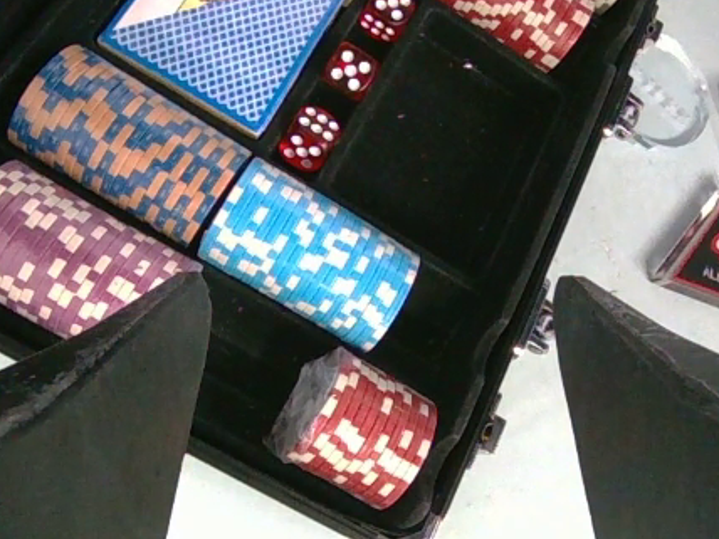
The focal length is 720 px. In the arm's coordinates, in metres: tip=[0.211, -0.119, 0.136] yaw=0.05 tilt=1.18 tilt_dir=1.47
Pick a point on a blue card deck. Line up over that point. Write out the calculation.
Blue card deck: at (237, 4)
Going straight down, the gripper lands at: (267, 344)
Error right in the image ~ -0.019 m
Error up in the image ~ 0.124 m
Image right, in the arm's axes = (cos(yaw), sin(yaw)) = (cos(0.05), sin(0.05)) = (0.999, 0.050)
Image up, in the arm's axes = (-sin(yaw), cos(yaw)) = (-0.050, 0.999)
Move = error right * image right + error up * image up = -0.019 * (0.999, 0.050) + 0.124 * (-0.050, 0.999) = (-0.025, 0.123) m
New position = tip + move = (0.211, -0.119) + (-0.025, 0.123) = (0.186, 0.004) m
Distance to move = sqrt((-0.025)**2 + 0.123**2) = 0.126 m
Lined up before moving (within 0.02 m)? 0.126 >= 0.02, so no
